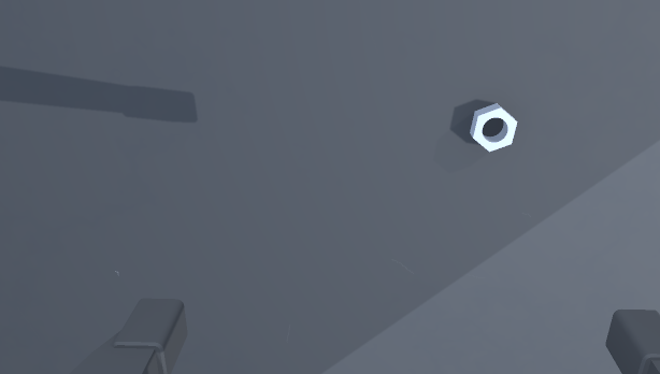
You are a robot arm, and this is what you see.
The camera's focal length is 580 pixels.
larger camera distance the surface at (305,293) or the surface at (347,19) = The surface at (305,293)
distance camera to the surface at (288,314) = 28.0 cm
the nut @ (498,139) camera distance = 23.7 cm
the surface at (387,260)/the surface at (315,4) farther from lens = The surface at (387,260)
point-to-point distance the nut @ (498,139)–the surface at (347,19) = 7.7 cm
the surface at (574,101) z-depth = 23.5 cm
measured depth of the surface at (225,102) = 24.5 cm
